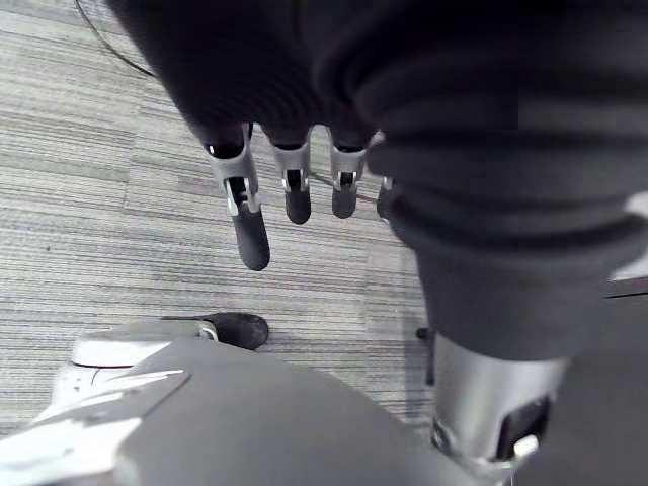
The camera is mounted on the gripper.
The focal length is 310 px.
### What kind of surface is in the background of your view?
It's a grey floor with a fine, streaky line pattern.

### The surface at (339, 72) and the floor at (102, 203): which one is nearer to the camera?
surface at (339, 72)

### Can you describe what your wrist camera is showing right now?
I see a robotic hand with dark-tipped metal fingers, along with grey, silver and black robot parts, above a streaky grey floor.

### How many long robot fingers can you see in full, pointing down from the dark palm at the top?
Three in full

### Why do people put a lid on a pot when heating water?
A lid keeps the heat in, so the water boils sooner.

